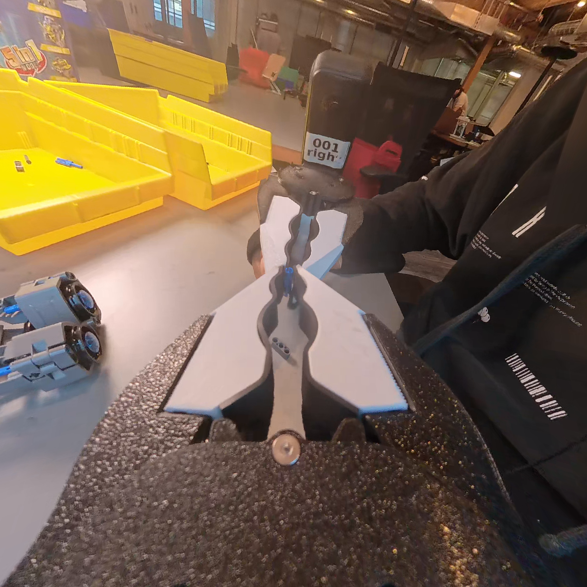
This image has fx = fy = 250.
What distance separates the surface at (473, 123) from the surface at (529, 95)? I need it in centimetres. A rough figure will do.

I get 197 cm.

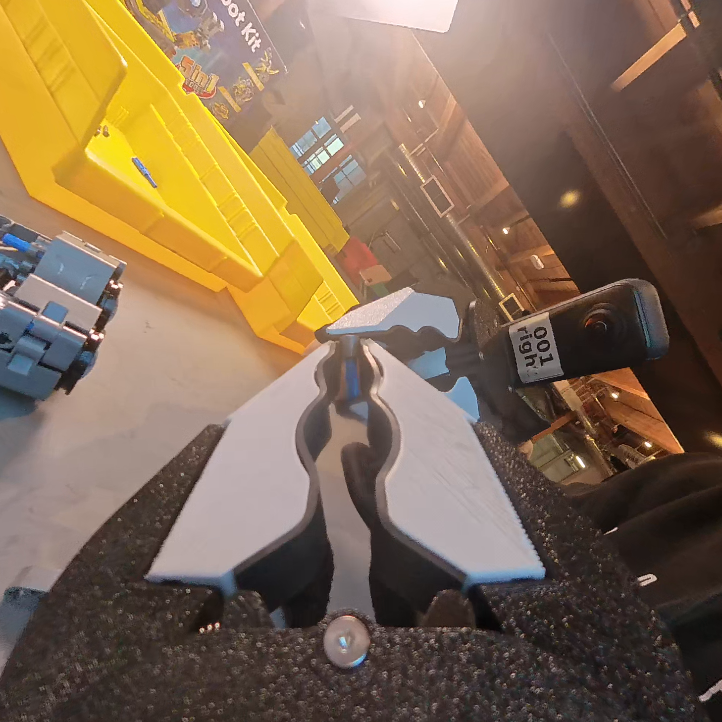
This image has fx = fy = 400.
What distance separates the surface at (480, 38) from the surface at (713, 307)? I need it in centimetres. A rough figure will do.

I get 305 cm.

